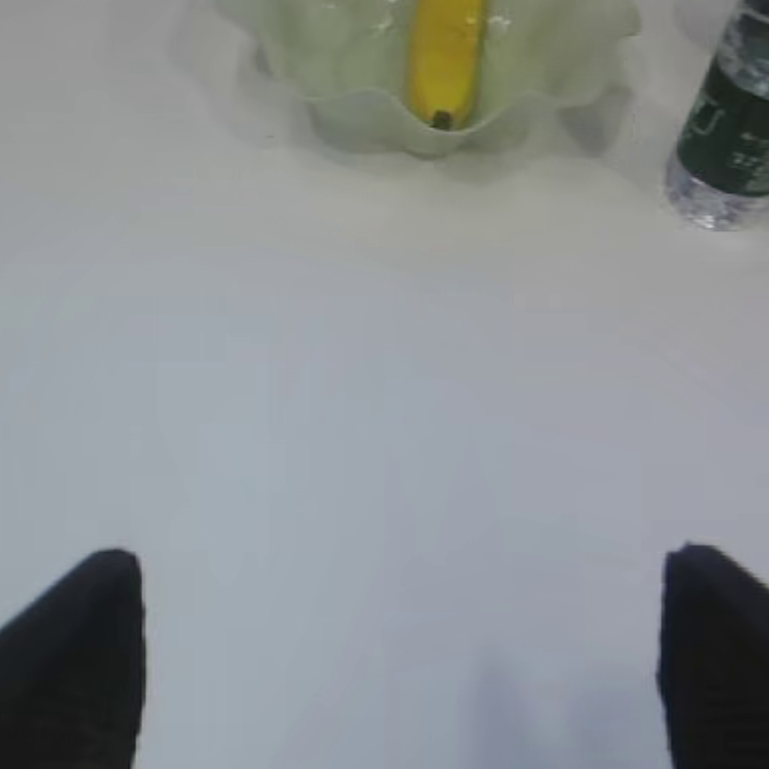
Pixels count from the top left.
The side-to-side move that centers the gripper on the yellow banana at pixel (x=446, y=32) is 1 inch to the right.
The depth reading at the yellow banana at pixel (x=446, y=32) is 20 inches.
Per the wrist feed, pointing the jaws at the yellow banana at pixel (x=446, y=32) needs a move up.
